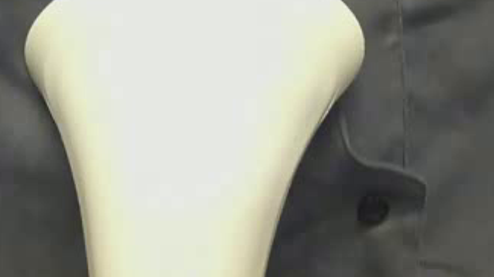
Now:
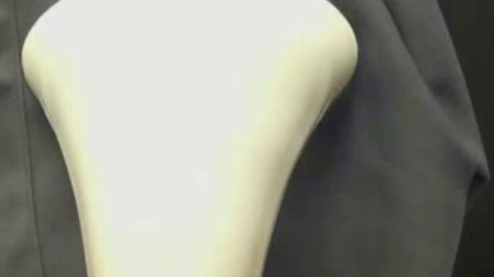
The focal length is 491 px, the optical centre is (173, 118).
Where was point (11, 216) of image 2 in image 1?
out of view
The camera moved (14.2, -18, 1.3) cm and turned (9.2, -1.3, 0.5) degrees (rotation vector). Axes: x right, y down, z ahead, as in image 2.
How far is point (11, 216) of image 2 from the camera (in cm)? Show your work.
In image 1: out of view, so can't triangulate
Depth by eye ≈ 17.4 cm
